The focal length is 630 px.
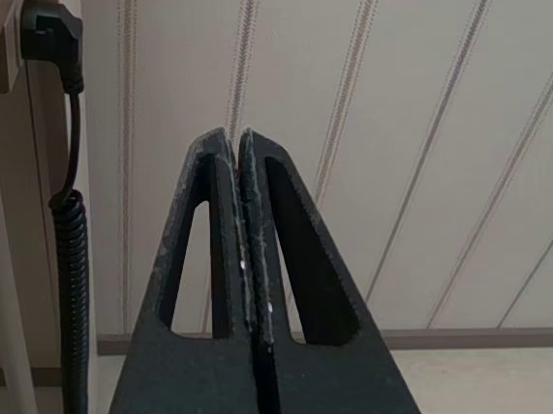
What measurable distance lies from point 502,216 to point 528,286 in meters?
0.184

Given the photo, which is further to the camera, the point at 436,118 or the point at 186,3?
the point at 436,118

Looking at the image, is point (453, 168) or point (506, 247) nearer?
point (453, 168)

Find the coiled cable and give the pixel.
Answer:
(71, 245)

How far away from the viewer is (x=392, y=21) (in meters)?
0.589

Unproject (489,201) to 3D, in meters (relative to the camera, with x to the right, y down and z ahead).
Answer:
(0.249, -0.008, 0.783)

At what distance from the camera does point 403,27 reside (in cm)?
59.6

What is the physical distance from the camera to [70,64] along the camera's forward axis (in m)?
0.361

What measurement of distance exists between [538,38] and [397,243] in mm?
303

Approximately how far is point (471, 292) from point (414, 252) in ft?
0.498

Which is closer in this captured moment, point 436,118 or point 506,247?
point 436,118

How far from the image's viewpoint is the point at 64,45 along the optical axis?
35.3 centimetres

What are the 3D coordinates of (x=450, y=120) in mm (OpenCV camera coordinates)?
(181, -92, 682)

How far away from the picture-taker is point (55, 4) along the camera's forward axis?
1.167ft

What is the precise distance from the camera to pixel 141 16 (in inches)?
21.57

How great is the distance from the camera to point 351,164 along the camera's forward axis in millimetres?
714

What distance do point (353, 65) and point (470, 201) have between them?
257 mm

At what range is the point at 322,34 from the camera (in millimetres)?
590
